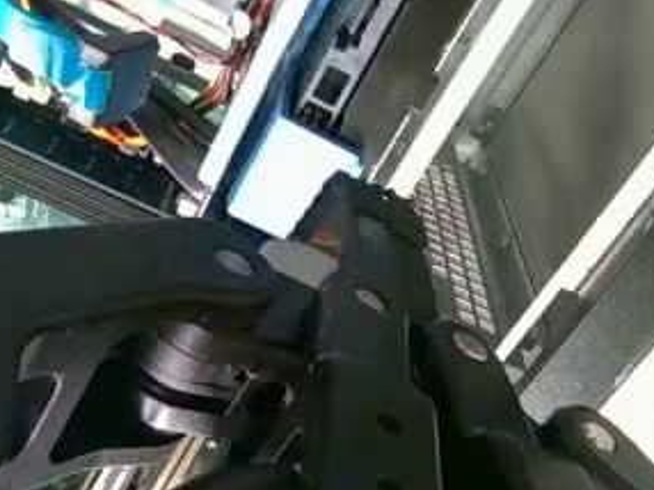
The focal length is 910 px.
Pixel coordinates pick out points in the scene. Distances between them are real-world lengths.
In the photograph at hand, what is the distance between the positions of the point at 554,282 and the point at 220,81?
126mm

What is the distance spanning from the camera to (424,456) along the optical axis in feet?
0.29

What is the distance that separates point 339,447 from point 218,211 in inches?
5.48

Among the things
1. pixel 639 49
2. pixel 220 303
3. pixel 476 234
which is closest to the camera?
pixel 220 303

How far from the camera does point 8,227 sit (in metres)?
0.37

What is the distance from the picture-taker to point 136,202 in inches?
13.47

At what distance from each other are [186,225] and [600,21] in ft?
0.75

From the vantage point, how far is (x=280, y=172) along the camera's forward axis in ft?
0.66

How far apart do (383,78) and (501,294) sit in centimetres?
10.0

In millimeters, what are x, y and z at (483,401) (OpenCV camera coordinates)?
(20, 20, 115)

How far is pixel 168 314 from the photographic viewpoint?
0.335ft

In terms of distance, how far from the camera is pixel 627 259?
0.19 m

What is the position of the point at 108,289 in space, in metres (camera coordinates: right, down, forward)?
(-0.023, 0.005, 0.095)

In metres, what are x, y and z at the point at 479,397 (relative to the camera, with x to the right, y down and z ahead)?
(0.019, 0.019, 0.116)

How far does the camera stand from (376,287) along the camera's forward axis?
0.12m

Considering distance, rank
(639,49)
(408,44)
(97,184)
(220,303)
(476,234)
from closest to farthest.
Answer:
(220,303) → (408,44) → (639,49) → (476,234) → (97,184)

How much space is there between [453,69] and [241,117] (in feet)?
0.16

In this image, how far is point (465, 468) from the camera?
106 millimetres

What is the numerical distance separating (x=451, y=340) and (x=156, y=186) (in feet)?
0.76

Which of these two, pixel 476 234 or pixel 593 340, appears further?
pixel 476 234

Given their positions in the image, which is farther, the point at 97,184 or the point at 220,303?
the point at 97,184

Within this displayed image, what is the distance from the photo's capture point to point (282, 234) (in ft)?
0.68

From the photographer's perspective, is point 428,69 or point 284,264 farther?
point 428,69
